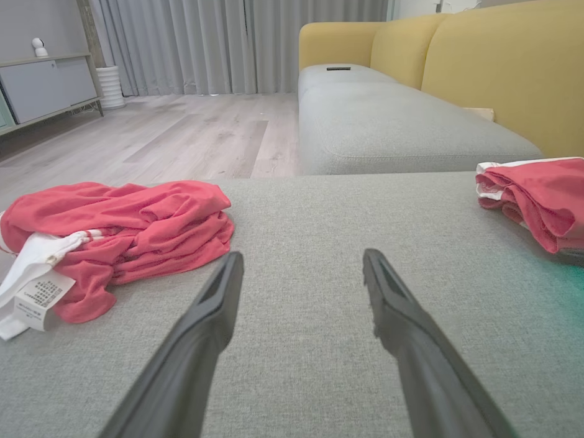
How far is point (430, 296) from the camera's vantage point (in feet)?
0.80

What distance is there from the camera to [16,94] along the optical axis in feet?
6.05

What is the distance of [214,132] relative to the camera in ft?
7.20

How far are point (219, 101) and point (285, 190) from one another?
124.74 inches

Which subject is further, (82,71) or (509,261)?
(82,71)

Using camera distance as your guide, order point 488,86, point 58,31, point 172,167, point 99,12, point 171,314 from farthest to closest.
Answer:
point 99,12
point 58,31
point 172,167
point 488,86
point 171,314

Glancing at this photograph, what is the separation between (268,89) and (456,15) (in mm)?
2671

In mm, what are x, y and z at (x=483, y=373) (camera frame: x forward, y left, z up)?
(190, -127, -103)

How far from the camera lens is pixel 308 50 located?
2730 millimetres

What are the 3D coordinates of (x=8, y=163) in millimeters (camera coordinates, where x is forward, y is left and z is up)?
(1758, 1647, 323)

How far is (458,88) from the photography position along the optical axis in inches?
47.43

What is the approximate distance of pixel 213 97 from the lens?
11.456ft

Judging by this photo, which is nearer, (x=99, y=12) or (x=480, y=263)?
(x=480, y=263)

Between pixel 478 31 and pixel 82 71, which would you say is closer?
pixel 478 31

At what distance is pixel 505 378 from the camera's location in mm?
186

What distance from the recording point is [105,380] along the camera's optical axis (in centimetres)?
20.1

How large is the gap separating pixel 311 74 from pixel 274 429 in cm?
216.3

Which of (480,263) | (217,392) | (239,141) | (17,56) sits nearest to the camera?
(217,392)

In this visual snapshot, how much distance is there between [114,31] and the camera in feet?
11.18

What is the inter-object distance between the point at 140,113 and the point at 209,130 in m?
1.01

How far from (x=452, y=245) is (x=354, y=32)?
282.3cm

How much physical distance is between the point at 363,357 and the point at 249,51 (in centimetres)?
389.5

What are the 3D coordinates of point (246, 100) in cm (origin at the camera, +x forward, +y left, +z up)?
(323.4, 46.8, 123.3)
